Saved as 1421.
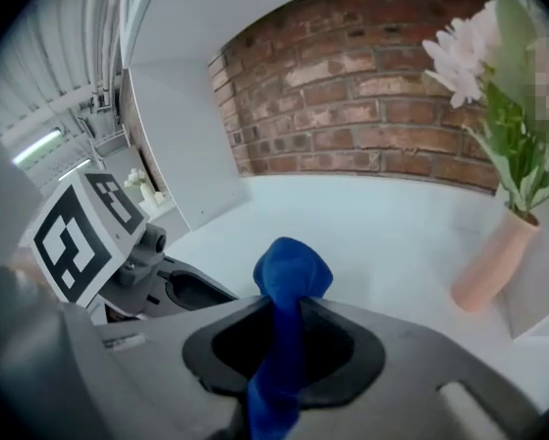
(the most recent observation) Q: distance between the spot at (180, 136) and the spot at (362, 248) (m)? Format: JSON {"value_m": 0.517}
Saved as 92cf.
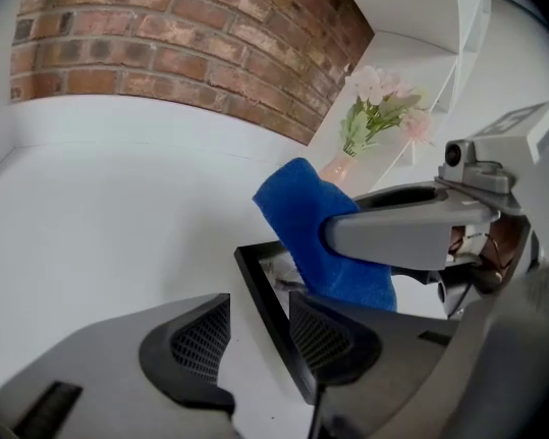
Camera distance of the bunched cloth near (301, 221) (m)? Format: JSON {"value_m": 0.095}
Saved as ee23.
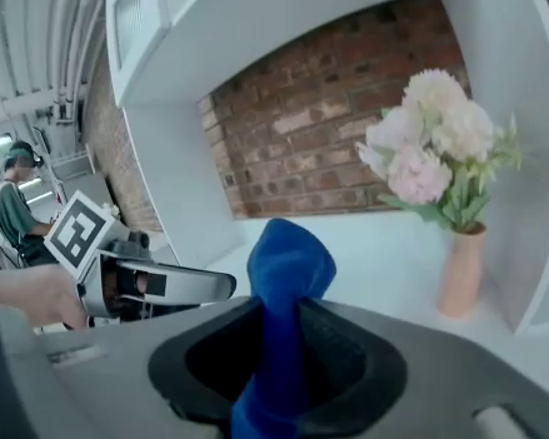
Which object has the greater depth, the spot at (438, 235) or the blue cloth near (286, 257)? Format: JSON {"value": "spot at (438, 235)"}
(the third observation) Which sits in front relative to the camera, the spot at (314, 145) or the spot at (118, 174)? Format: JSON {"value": "spot at (314, 145)"}
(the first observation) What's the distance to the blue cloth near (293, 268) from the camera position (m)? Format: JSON {"value_m": 0.111}
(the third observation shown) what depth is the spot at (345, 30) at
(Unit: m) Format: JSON {"value_m": 0.297}
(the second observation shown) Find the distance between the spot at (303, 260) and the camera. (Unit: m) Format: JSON {"value_m": 0.099}
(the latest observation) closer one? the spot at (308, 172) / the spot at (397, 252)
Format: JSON {"value": "spot at (397, 252)"}
